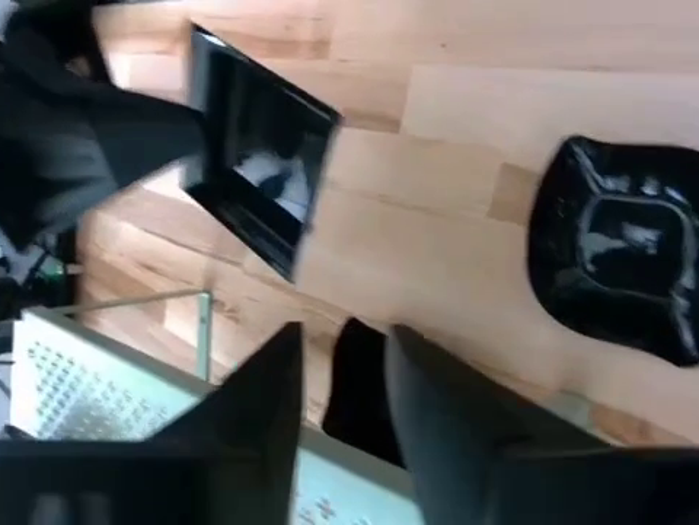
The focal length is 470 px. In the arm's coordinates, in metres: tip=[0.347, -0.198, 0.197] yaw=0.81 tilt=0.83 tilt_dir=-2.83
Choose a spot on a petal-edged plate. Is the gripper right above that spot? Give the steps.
Petal-edged plate: pixel (641, 250)
Spot straight below the gripper: (574, 306)
Offset right in the image ≈ 0.028 m
Offset up in the image ≈ 0.027 m
Image right, in the arm's axes = (cos(yaw), sin(yaw)) = (cos(0.81), sin(0.81)) = (0.689, 0.724)
Image up, in the arm's axes = (-sin(yaw), cos(yaw)) = (-0.724, 0.689)
Move = offset right · image right + offset up · image up = 0.028 · (0.689, 0.724) + 0.027 · (-0.724, 0.689) = (0.000, 0.039) m
Target = tip + move = (0.347, -0.198) + (0.000, 0.039) = (0.347, -0.159) m
Distance to move = √(0.000² + 0.039²) = 0.039 m
Lined up (within 0.02 m)? 0.039 ≥ 0.02, so no
